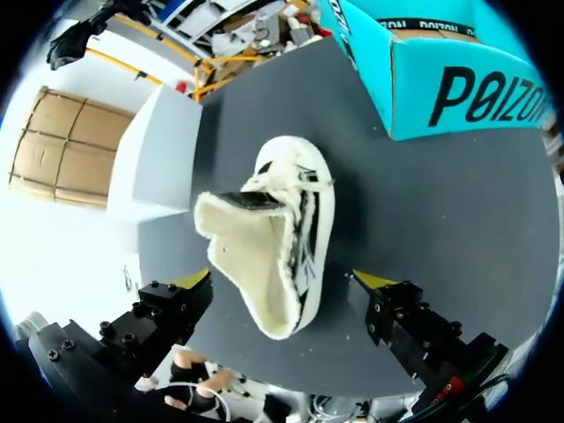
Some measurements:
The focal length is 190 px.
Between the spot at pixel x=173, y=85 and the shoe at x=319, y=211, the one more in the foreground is the shoe at x=319, y=211.
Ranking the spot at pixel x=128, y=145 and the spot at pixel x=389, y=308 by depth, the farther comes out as the spot at pixel x=128, y=145.
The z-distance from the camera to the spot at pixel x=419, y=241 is 17.3 cm.
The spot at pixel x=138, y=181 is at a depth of 26.8 cm.
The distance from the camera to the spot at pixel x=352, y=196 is 22.1 cm.
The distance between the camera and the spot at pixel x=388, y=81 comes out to 11.5 cm.
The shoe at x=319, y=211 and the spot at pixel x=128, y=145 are 74.2 cm apart.
